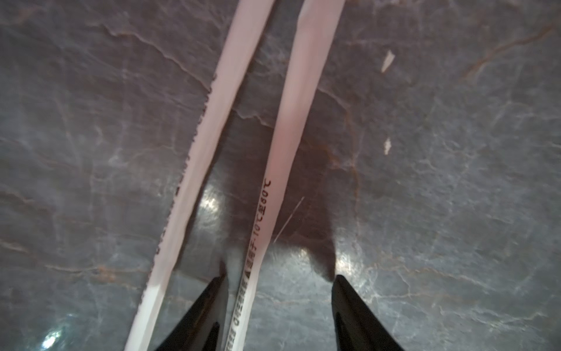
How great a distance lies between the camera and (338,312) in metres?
0.086

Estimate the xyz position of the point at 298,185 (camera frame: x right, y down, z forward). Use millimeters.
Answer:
(9, 4, 83)

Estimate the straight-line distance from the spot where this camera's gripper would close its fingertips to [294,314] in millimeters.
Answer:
24

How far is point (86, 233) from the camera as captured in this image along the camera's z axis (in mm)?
90

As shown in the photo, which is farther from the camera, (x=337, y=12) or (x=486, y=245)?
(x=486, y=245)

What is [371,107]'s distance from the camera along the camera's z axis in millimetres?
74

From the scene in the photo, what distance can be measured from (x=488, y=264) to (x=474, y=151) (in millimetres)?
59

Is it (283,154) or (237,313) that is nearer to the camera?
(283,154)

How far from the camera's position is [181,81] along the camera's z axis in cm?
7.1

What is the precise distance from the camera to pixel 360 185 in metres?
0.084

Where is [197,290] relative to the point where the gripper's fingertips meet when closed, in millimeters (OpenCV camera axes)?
(-41, 5, 4)

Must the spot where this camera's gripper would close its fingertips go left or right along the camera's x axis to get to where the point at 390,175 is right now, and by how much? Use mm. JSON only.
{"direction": "right", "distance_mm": 47}

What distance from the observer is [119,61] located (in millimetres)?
69

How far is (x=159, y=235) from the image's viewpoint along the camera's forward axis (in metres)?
0.090

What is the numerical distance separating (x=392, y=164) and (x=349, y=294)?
5.2cm

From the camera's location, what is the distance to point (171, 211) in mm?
86

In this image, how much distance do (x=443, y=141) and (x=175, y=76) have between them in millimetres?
106

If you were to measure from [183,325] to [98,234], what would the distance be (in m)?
0.060

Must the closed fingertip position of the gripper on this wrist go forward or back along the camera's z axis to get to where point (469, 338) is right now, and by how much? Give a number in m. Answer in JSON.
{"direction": "forward", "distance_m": 0.019}

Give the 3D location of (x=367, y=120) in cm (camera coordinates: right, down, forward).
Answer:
(3.4, -1.9, 7.6)

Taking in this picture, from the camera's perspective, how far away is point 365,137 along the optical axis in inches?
3.06

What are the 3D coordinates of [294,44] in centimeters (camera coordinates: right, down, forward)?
(0.6, -4.1, 6.7)

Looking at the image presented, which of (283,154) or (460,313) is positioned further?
(460,313)

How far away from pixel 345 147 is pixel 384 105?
0.066ft

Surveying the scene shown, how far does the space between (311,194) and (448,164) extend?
0.058m
